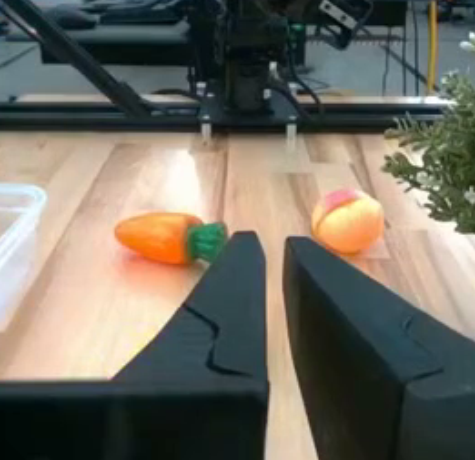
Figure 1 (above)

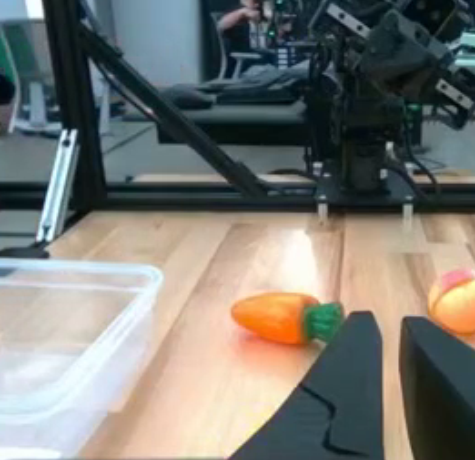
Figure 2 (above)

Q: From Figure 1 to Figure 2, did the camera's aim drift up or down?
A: Up.
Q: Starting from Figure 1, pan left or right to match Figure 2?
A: Left.
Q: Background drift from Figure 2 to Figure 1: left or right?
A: Left.
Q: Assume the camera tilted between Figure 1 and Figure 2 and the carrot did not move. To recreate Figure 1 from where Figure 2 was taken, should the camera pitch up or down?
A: Down.
